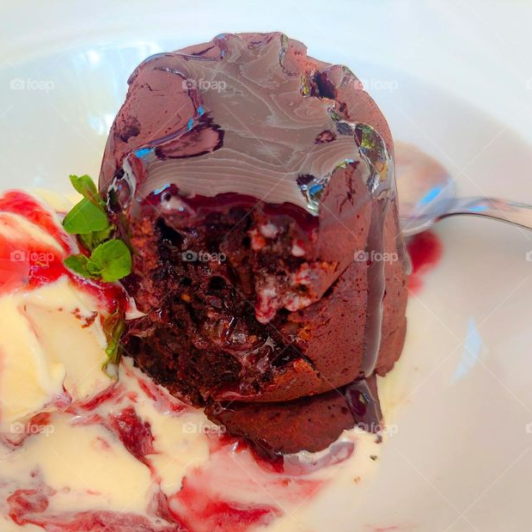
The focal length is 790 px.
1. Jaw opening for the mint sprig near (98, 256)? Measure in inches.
0.5
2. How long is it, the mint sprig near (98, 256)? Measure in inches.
1.5
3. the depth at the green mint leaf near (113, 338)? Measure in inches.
6.7
